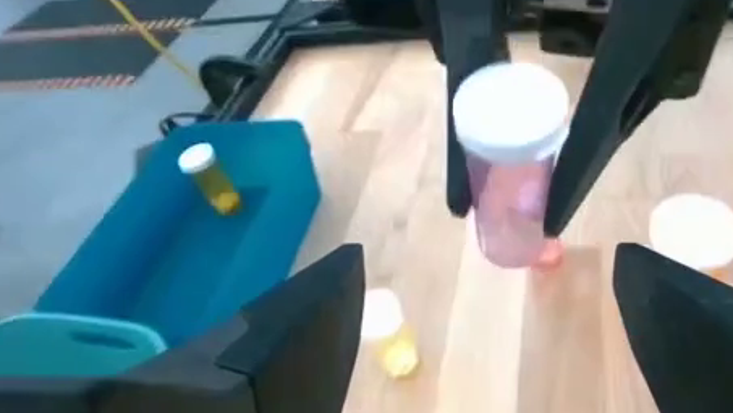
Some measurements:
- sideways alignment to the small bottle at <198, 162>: Left 7.8 inches.
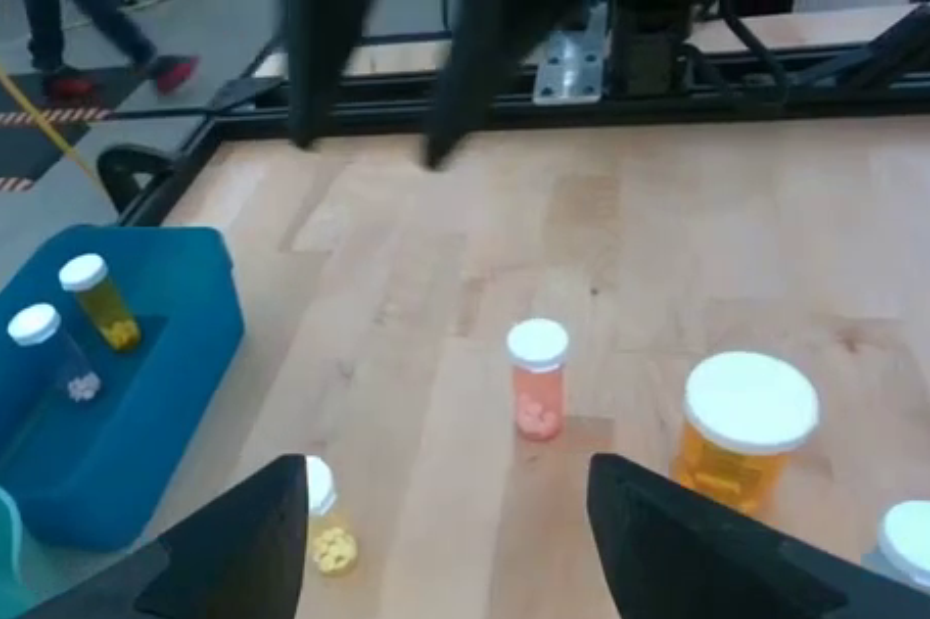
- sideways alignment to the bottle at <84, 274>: Left 7.4 inches.
